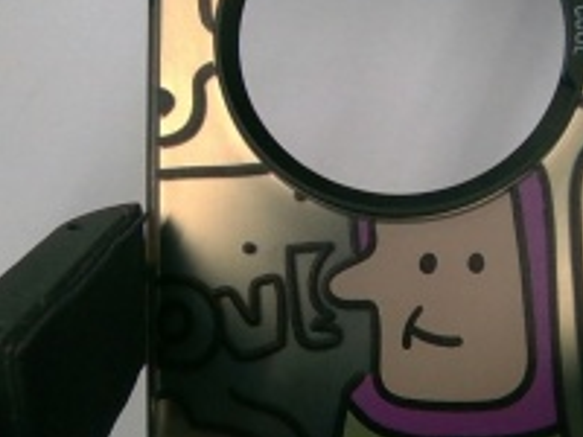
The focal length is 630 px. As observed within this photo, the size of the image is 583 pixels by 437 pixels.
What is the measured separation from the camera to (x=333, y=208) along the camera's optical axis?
0.086 metres

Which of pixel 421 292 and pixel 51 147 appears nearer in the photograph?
pixel 421 292

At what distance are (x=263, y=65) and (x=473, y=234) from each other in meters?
0.185

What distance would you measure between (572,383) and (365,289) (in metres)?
0.029

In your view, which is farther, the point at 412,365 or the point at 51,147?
the point at 51,147

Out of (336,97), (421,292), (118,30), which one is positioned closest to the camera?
(421,292)

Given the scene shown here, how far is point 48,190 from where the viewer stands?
0.250 metres

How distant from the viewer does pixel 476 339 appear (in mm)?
82

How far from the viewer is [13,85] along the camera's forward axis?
0.278 meters

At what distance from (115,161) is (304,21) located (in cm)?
9.5

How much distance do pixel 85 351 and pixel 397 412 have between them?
0.130 feet

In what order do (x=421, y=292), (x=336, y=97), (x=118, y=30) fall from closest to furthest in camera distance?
1. (x=421, y=292)
2. (x=336, y=97)
3. (x=118, y=30)

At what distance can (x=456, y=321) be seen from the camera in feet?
0.270

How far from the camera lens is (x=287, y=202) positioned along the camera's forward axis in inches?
3.43

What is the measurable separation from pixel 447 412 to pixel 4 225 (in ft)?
0.693

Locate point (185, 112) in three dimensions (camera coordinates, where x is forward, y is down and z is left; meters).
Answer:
(0.090, -0.015, 0.015)

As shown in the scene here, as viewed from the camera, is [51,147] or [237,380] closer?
[237,380]

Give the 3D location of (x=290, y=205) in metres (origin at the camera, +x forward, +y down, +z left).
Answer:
(0.087, -0.002, 0.000)

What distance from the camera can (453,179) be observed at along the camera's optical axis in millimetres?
215

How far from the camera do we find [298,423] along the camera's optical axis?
84 millimetres

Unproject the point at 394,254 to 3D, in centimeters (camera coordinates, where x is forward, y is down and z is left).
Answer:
(8.4, 0.5, -1.4)

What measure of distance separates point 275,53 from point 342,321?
0.619 ft

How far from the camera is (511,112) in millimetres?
221
